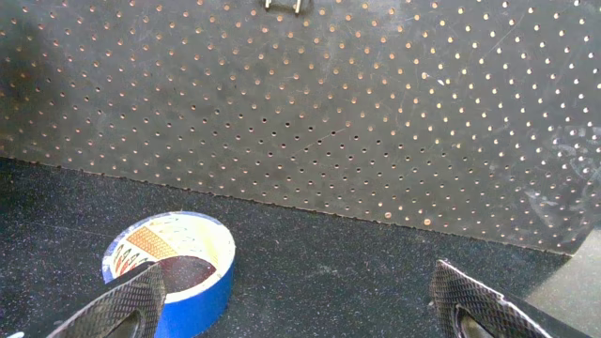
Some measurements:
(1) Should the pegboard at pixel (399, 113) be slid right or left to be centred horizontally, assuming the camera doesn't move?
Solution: Left.
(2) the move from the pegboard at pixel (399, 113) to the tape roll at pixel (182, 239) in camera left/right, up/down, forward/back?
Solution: 205 mm to the left, 120 mm down, 70 mm back.
